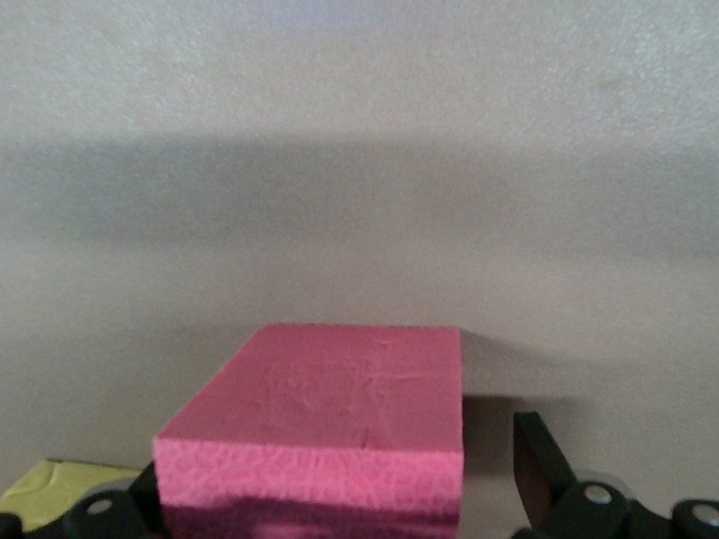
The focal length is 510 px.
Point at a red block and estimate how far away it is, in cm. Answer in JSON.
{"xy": [321, 439], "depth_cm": 9.8}
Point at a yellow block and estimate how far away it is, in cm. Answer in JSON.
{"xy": [52, 487], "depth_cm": 16.8}
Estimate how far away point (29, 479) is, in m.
0.17
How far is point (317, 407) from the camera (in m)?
0.11
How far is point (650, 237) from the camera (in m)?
0.14
